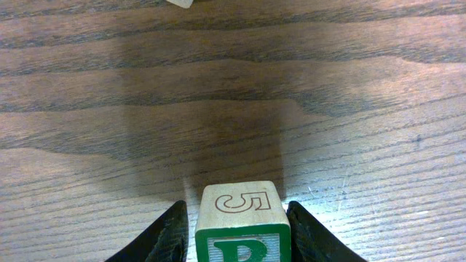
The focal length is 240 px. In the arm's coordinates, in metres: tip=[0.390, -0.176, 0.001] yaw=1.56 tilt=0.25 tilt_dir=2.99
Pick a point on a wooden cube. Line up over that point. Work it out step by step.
Wooden cube: pixel (243, 224)
Spot straight below the gripper: (232, 215)
Gap right in the image ≈ 0.003 m
Gap up in the image ≈ 0.009 m, ignoring height (the point only appears below the landing spot because of the viewpoint)
Image right, in the arm's axes = (cos(yaw), sin(yaw)) = (cos(1.56), sin(1.56)) = (0.011, 1.000)
Image up, in the arm's axes = (-sin(yaw), cos(yaw)) = (-1.000, 0.011)
Move = gap right × image right + gap up × image up = 0.003 × (0.011, 1.000) + 0.009 × (-1.000, 0.011) = (-0.009, 0.003) m
New position = tip + move = (0.390, -0.176) + (-0.009, 0.003) = (0.381, -0.173) m
Length of the move = √((-0.009)² + 0.003²) = 0.009 m
Lined up to begin with (within 0.02 m)? 0.009 < 0.02, so yes
